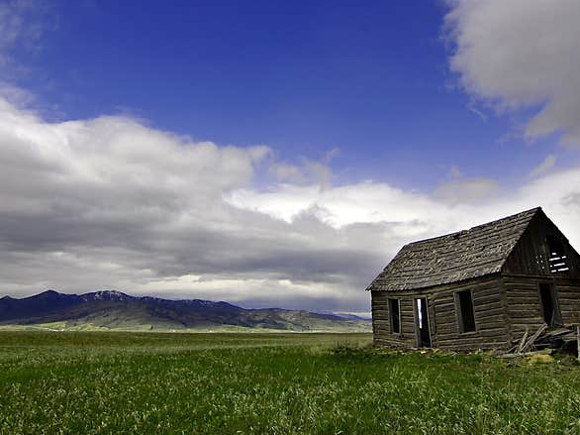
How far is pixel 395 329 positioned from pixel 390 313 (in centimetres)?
131

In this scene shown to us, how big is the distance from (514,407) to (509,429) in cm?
238

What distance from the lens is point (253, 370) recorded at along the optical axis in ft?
61.7

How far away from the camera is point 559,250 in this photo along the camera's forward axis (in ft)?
104

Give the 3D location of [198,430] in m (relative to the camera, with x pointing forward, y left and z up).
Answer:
(9.08, 1.71, -4.07)

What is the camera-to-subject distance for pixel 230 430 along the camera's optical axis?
888 cm

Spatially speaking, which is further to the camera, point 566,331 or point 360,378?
point 566,331

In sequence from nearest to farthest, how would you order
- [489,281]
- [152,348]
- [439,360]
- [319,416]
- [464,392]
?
[319,416] → [464,392] → [439,360] → [489,281] → [152,348]

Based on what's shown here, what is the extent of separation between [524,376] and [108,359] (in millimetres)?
20156

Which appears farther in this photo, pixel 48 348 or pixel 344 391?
pixel 48 348

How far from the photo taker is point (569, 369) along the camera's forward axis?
749 inches

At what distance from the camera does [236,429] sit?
8872mm

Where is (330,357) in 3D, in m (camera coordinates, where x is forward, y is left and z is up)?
(25.10, -2.30, -7.66)

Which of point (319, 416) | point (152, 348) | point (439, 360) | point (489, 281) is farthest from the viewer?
point (152, 348)

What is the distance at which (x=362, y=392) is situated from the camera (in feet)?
41.0

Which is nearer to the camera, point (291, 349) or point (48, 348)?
point (291, 349)

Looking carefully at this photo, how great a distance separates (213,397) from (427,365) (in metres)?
12.8

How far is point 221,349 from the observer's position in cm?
3567

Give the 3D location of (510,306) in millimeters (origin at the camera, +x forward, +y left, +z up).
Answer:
(27745, -13966, -5676)

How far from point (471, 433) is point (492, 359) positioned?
18929 millimetres

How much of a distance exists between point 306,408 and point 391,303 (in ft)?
95.5

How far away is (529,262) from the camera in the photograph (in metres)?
29.5

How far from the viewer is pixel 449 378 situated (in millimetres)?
15813
